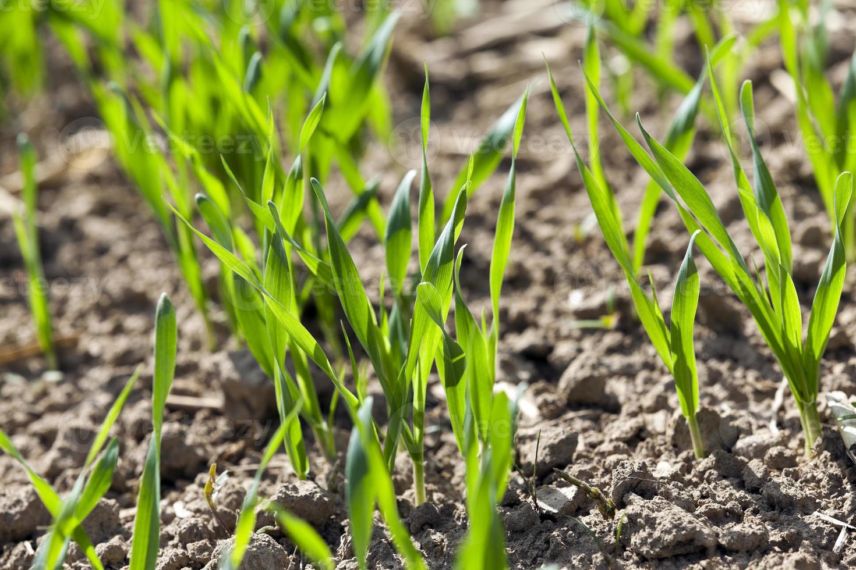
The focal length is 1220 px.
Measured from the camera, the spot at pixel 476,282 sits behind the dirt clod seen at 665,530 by 5.8 inches.
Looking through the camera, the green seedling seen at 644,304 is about 12.9 inches away.
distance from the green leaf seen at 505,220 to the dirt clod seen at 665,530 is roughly 3.6 inches
